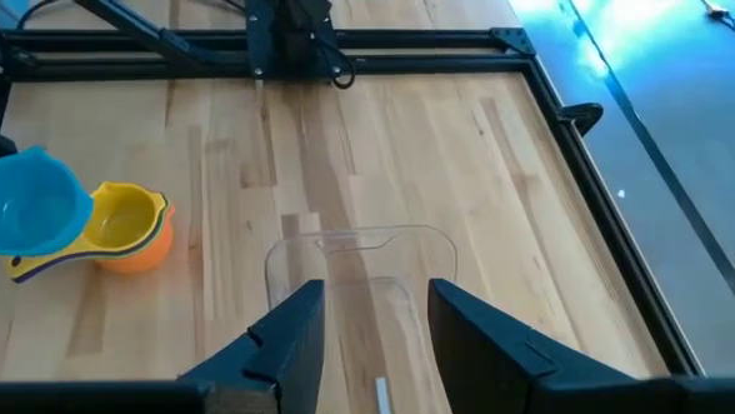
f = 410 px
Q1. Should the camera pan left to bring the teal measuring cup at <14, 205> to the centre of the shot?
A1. Yes

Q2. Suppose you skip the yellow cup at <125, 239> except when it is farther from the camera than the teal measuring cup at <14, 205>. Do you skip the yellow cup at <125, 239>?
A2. No

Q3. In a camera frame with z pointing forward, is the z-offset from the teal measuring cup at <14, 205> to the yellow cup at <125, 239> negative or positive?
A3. Positive

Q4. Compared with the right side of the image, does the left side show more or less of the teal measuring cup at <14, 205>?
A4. More

